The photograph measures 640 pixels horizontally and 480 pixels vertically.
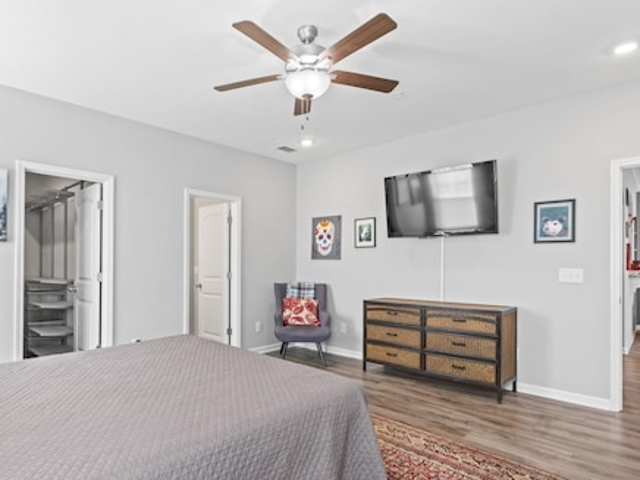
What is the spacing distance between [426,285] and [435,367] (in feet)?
3.23

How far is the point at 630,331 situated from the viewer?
6126mm

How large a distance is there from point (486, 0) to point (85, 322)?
425 cm

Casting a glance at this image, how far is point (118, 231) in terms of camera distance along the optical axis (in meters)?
3.76

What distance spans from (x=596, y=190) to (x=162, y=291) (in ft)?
13.5

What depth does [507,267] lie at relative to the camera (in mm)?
4082

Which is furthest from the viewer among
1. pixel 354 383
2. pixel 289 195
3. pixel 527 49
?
pixel 289 195

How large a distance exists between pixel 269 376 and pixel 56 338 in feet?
13.4

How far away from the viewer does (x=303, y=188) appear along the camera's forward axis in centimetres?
577

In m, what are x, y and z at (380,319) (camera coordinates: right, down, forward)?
(0.62, 0.86, 4.32)

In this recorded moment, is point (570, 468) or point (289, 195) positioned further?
point (289, 195)

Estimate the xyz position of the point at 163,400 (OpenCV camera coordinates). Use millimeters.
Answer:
(-615, 627, 1475)

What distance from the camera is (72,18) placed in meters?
2.29

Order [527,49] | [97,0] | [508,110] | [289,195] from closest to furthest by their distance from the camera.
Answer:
[97,0]
[527,49]
[508,110]
[289,195]

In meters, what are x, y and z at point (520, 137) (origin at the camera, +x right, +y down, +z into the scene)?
(1.85, -0.95, 4.06)

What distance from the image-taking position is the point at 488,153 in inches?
167

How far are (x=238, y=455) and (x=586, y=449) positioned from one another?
2.60 meters

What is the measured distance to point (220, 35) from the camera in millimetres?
2533

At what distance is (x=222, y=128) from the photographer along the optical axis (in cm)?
422

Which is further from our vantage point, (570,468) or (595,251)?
(595,251)

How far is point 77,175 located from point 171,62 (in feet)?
4.89

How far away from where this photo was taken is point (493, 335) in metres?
3.63
